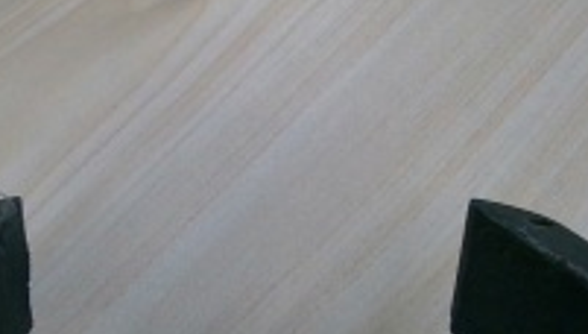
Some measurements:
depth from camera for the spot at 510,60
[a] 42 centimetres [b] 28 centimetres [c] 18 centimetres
c
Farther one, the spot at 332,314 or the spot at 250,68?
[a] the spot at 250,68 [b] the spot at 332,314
a
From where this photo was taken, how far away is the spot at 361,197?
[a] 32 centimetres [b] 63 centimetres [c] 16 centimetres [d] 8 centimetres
c
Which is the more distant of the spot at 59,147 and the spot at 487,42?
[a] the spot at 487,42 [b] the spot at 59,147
a
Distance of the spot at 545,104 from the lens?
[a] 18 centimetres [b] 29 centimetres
a
